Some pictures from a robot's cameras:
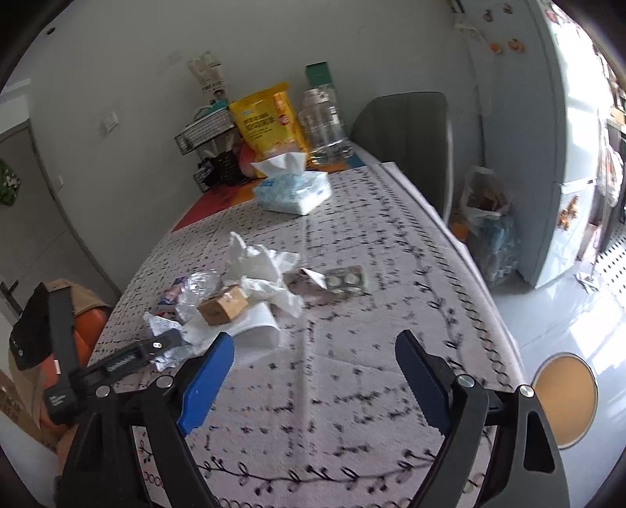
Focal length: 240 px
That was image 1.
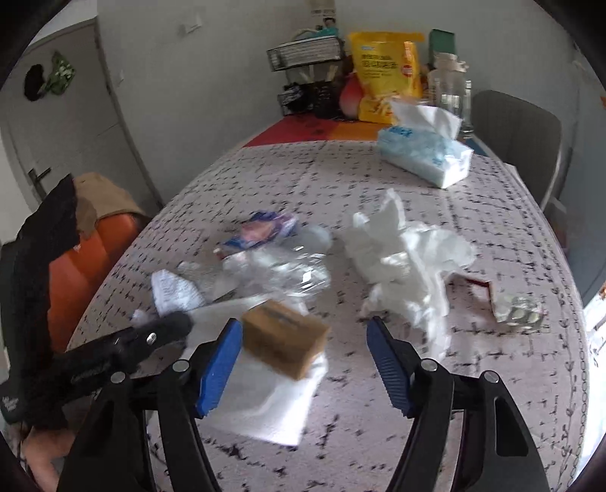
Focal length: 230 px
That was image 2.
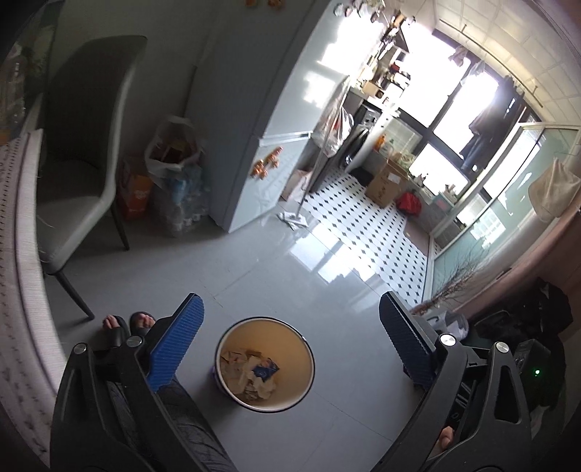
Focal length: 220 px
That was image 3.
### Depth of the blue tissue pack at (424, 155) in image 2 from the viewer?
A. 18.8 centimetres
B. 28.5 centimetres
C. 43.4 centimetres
B. 28.5 centimetres

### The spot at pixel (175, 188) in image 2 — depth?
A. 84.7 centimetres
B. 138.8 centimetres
B. 138.8 centimetres

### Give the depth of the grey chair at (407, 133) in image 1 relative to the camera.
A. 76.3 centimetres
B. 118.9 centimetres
A. 76.3 centimetres

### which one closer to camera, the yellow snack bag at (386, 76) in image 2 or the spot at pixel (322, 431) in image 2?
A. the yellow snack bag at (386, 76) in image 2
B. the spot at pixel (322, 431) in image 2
B. the spot at pixel (322, 431) in image 2

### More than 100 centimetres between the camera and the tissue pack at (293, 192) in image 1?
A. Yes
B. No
B. No

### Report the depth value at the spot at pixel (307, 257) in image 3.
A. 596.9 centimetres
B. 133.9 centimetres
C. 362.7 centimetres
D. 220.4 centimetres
B. 133.9 centimetres

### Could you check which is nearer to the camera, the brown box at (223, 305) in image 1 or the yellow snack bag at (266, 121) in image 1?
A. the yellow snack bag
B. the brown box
B. the brown box

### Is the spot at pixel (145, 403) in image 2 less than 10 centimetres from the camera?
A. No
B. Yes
B. Yes

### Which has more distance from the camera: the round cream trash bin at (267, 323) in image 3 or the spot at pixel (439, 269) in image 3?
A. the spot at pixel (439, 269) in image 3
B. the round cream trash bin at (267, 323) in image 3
A. the spot at pixel (439, 269) in image 3

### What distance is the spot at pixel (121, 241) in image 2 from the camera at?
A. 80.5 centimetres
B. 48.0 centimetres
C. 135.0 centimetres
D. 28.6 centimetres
B. 48.0 centimetres

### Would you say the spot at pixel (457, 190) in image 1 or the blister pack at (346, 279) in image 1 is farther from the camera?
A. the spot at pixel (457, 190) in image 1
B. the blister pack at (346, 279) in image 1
A. the spot at pixel (457, 190) in image 1

